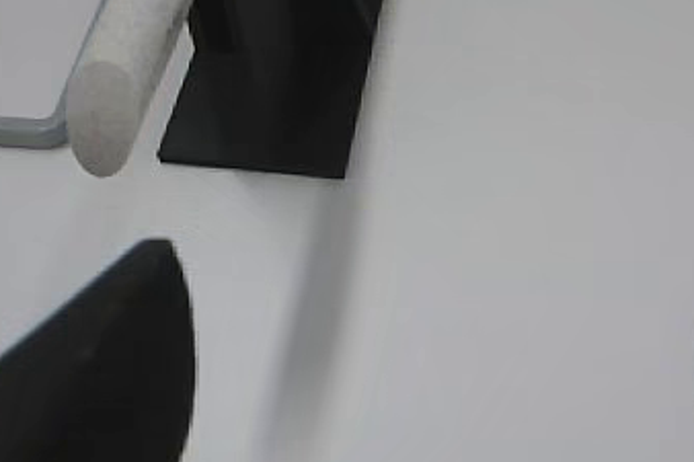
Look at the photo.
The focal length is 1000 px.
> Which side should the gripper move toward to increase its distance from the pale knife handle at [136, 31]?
right
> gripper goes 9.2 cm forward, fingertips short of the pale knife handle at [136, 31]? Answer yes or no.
Yes.
